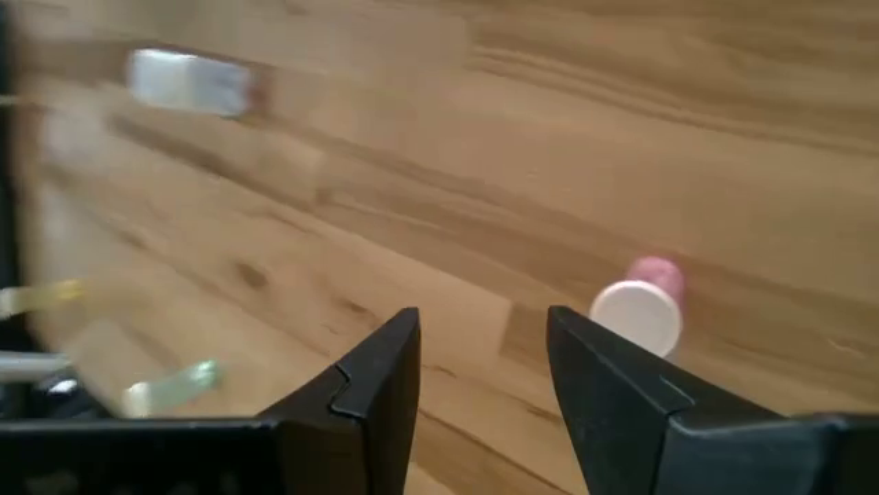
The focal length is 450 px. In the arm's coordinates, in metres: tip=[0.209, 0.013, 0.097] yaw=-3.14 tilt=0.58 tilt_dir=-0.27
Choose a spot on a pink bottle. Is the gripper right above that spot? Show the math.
Pink bottle: at (639, 310)
Where the gripper would land: (605, 244)
Offset right in the picture ≈ 0.025 m
Offset up in the picture ≈ -0.010 m
Picture right, in the arm's axes = (cos(yaw), sin(yaw)) = (cos(-3.14), sin(-3.14)) = (-1.000, -0.002)
Picture up, in the arm's axes = (-sin(yaw), cos(yaw)) = (0.002, -1.000)
Move = offset right × picture right + offset up × picture up = 0.025 × (-1.000, -0.002) + (-0.010) × (0.002, -1.000) = (-0.025, 0.010) m
Target = tip + move = (0.209, 0.013) + (-0.025, 0.010) = (0.184, 0.023) m
Distance to move = √((-0.025)² + 0.010²) = 0.027 m
Lined up (within 0.02 m)? 0.027 ≥ 0.02, so no
